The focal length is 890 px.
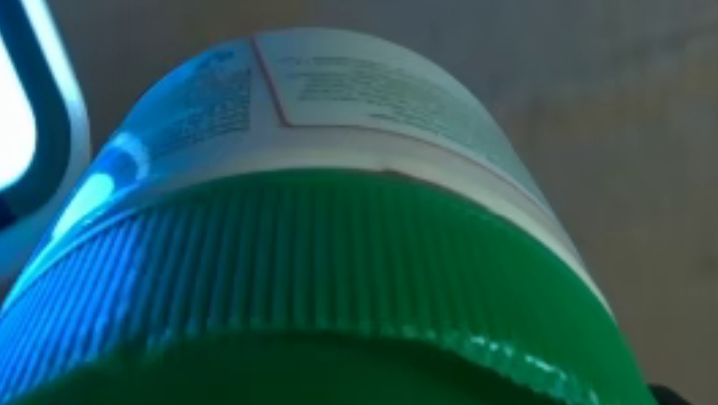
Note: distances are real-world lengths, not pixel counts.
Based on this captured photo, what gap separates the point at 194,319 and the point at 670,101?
150 millimetres

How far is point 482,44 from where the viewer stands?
191 millimetres

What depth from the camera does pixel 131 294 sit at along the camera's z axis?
0.06 meters

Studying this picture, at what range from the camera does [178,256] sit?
64 mm

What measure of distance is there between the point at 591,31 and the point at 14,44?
11.5cm

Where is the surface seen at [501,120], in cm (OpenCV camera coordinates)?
(3.1, -1.8, 19.4)

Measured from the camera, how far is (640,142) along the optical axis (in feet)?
0.61

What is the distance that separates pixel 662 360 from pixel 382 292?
0.15m

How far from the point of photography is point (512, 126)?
0.19 metres

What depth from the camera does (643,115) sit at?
0.19 m

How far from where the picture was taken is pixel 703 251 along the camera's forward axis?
0.621ft

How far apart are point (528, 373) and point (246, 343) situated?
0.02 metres

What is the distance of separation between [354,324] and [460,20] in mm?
145

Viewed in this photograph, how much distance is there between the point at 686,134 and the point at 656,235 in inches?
0.88

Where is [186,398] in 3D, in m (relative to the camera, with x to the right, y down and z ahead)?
(-0.011, 0.012, 0.057)

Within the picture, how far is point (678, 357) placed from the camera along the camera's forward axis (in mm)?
196

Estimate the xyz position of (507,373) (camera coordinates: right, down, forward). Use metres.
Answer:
(0.009, 0.011, 0.058)

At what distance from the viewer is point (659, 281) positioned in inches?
7.61
